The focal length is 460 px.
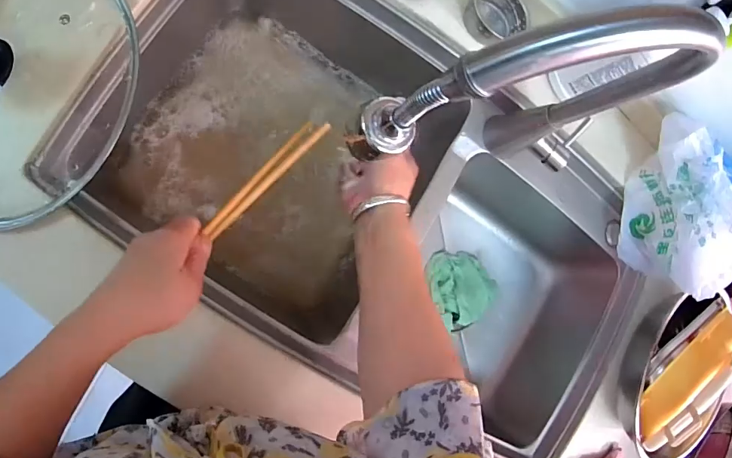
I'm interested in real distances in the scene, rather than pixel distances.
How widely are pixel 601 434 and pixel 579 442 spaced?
0.161 feet

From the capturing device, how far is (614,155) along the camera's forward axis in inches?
22.47

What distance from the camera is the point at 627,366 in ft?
1.784

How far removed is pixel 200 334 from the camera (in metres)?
0.411

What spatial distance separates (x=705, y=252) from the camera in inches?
17.68

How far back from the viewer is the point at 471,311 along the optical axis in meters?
0.690

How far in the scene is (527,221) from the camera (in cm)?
72.4

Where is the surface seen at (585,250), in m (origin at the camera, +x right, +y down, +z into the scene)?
(0.376, 0.042, 0.727)

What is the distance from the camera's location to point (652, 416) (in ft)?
1.507

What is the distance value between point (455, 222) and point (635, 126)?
0.313 meters

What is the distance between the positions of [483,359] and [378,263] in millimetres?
390

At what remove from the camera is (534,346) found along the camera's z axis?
711 millimetres

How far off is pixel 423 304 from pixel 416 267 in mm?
35

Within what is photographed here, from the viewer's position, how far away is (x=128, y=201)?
1.811ft

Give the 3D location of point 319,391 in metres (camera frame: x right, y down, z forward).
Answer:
(-0.043, 0.165, 0.447)

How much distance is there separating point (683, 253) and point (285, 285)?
513 mm

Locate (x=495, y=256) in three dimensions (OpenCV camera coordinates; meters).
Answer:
(0.211, 0.046, 0.731)
